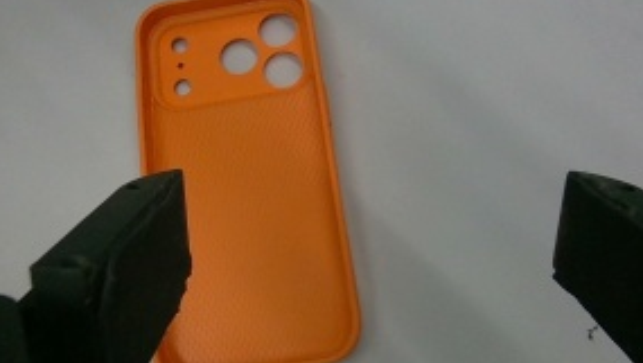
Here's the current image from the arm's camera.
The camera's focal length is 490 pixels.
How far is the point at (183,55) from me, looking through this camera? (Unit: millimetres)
213 mm
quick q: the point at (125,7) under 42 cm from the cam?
Yes
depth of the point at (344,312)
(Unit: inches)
7.1 in
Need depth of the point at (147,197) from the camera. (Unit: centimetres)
8.2 cm
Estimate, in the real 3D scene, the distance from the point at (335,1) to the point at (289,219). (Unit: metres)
0.101 m
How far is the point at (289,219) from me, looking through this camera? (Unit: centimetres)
19.0 cm
